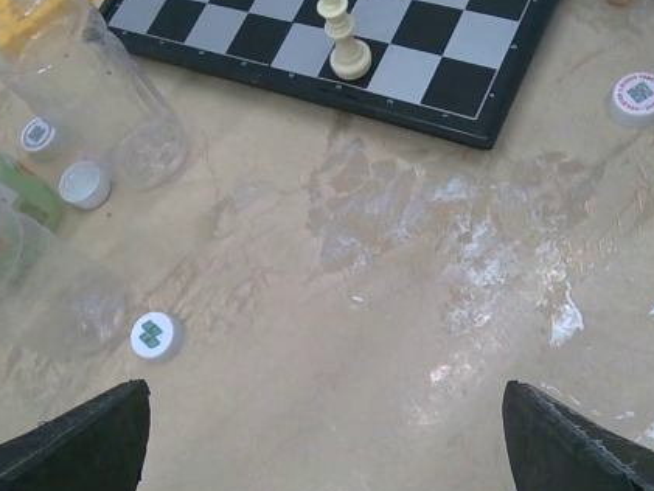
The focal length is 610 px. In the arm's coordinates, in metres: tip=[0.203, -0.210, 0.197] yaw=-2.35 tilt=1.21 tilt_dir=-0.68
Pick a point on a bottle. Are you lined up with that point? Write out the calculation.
Bottle: pixel (22, 14)
Going straight down, the gripper lands at: (426, 459)
Gap right in the picture ≈ -0.160 m
Gap up in the picture ≈ 0.190 m
Picture right, in the arm's axes = (cos(yaw), sin(yaw)) = (cos(-2.35), sin(-2.35)) = (-0.703, -0.711)
Picture up, in the arm's axes = (-sin(yaw), cos(yaw)) = (0.711, -0.703)
Move = gap right × picture right + gap up × picture up = -0.160 × (-0.703, -0.711) + 0.190 × (0.711, -0.703) = (0.248, -0.020) m
New position = tip + move = (0.203, -0.210) + (0.248, -0.020) = (0.451, -0.230) m
Distance to move = √(0.248² + (-0.020)²) = 0.249 m
Lined up (within 0.02 m)? 0.249 ≥ 0.02, so no
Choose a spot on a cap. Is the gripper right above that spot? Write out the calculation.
Cap: pixel (639, 97)
Going straight down, the gripper lands at: (426, 459)
Gap right in the picture ≈ 0.131 m
Gap up in the picture ≈ 0.193 m
Picture right, in the arm's axes = (cos(yaw), sin(yaw)) = (cos(-2.35), sin(-2.35)) = (-0.703, -0.711)
Picture up, in the arm's axes = (-sin(yaw), cos(yaw)) = (0.711, -0.703)
Move = gap right × picture right + gap up × picture up = 0.131 × (-0.703, -0.711) + 0.193 × (0.711, -0.703) = (0.045, -0.229) m
New position = tip + move = (0.203, -0.210) + (0.045, -0.229) = (0.248, -0.439) m
Distance to move = √(0.045² + (-0.229)²) = 0.233 m
Lined up (within 0.02 m)? 0.233 ≥ 0.02, so no
